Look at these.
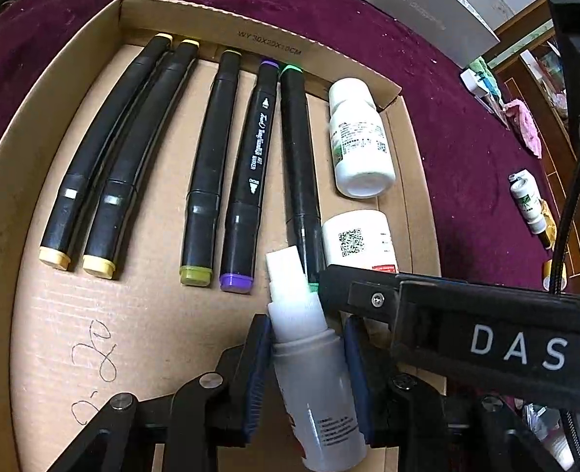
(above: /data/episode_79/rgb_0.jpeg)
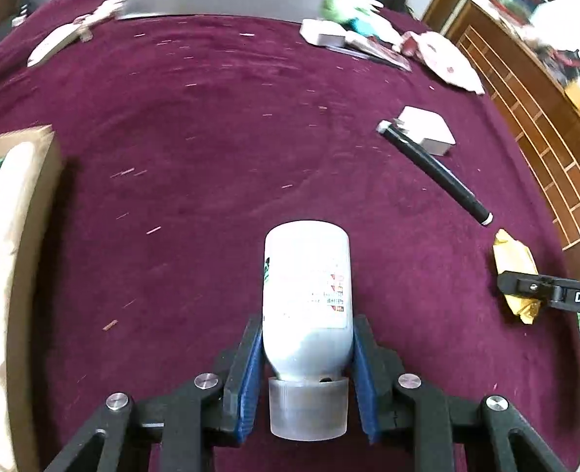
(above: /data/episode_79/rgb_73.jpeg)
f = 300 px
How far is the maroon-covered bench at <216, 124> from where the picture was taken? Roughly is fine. Approximately 23 centimeters.
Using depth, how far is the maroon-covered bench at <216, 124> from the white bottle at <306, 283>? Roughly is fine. Approximately 19 centimeters.
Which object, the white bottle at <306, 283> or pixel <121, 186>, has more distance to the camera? Pixel <121, 186>.
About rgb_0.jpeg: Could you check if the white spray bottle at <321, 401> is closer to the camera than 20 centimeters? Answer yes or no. Yes.
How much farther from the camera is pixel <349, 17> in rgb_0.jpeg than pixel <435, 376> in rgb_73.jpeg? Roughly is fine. 11 centimeters.
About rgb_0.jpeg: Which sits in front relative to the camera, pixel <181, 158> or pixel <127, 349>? Pixel <127, 349>.
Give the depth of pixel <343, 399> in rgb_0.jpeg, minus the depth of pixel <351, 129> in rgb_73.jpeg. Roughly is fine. -17 centimeters.
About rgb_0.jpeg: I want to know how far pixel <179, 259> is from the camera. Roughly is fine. Approximately 12 centimeters.
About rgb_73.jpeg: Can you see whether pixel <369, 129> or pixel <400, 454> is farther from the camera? Pixel <369, 129>.
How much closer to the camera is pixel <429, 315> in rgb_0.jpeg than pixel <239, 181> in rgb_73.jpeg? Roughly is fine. 14 centimeters.
